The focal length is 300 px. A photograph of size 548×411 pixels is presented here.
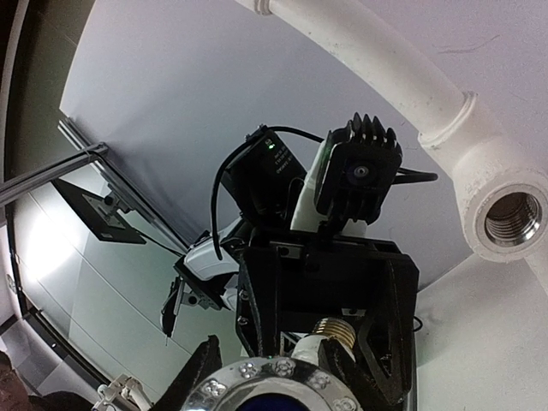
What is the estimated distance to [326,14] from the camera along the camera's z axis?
0.308 feet

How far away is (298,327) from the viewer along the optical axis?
0.612 ft

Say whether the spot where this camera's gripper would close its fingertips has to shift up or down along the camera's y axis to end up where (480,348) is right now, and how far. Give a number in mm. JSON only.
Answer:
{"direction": "down", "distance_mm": 144}

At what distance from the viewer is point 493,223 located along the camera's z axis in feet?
0.274

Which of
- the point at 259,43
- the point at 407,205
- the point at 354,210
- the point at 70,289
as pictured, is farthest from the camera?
the point at 70,289

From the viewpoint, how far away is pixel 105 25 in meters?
0.518

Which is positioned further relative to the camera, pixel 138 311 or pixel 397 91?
pixel 138 311

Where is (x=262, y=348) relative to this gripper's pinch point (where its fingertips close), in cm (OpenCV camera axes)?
(-0.5, 1.2, 2.7)

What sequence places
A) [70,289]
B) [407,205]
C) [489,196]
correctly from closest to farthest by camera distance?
1. [489,196]
2. [407,205]
3. [70,289]

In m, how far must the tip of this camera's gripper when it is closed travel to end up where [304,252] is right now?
0.088

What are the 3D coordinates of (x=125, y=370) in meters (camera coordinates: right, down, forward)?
(-1.331, 1.536, 2.250)

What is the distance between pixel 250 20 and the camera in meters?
0.438

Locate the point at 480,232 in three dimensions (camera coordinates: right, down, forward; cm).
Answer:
(7.2, 0.9, 8.2)

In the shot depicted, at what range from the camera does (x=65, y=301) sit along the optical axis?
2.097 m

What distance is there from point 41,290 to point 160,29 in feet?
9.845

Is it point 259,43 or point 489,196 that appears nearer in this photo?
point 489,196

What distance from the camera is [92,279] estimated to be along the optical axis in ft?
5.491

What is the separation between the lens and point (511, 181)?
6.8 centimetres

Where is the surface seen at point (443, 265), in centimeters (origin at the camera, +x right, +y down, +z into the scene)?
(34.8, 11.9, 50.7)

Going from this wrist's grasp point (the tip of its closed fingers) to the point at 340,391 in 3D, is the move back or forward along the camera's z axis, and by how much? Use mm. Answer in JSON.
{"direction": "back", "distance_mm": 32}

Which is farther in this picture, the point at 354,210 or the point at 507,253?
the point at 354,210

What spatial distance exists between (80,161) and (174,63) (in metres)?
0.315

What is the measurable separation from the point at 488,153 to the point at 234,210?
0.528 metres

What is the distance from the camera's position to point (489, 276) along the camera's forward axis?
0.379m

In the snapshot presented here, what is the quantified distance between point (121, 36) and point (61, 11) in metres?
0.930

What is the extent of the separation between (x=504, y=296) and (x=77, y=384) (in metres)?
4.430

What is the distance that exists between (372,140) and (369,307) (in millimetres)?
118
